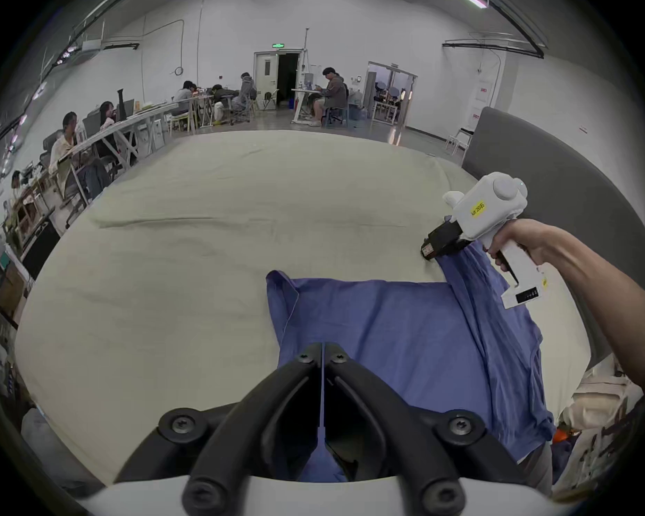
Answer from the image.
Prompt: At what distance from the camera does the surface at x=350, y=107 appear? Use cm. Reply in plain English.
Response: The distance from the camera to the surface at x=350, y=107 is 446.5 cm.

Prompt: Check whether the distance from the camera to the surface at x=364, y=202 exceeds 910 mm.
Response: nope

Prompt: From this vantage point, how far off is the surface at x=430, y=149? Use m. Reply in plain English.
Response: The surface at x=430, y=149 appears at a camera distance of 3.917 m.

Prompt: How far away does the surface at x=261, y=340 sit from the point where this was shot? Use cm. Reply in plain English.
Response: Along the camera's viewing axis, the surface at x=261, y=340 is 22.9 cm out.

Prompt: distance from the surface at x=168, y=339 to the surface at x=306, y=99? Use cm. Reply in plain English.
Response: The 3D distance between the surface at x=168, y=339 and the surface at x=306, y=99 comes to 454.2 cm.

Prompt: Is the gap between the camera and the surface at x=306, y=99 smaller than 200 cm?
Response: nope

